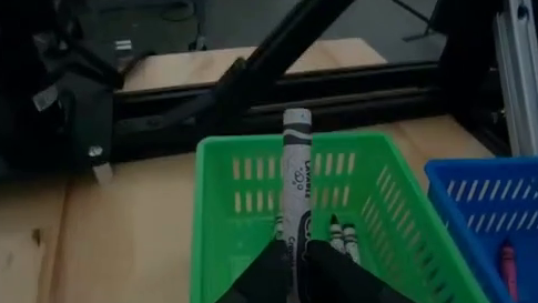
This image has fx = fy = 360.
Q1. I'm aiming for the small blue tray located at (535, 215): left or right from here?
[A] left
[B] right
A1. B

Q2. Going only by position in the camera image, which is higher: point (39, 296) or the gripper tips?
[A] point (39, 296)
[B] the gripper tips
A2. B

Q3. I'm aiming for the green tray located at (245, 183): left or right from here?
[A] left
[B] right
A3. A

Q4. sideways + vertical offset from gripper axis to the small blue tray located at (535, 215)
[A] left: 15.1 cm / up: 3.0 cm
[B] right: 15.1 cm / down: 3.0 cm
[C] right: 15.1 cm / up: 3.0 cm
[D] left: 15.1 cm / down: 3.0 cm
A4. B

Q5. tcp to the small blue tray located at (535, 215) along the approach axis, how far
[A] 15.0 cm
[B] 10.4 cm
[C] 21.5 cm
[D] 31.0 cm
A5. B

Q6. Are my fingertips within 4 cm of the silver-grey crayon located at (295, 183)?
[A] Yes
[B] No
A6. A

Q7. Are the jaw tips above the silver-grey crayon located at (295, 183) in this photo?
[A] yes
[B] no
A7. B

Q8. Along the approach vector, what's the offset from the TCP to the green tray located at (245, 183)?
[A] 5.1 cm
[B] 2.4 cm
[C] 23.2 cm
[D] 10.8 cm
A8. D

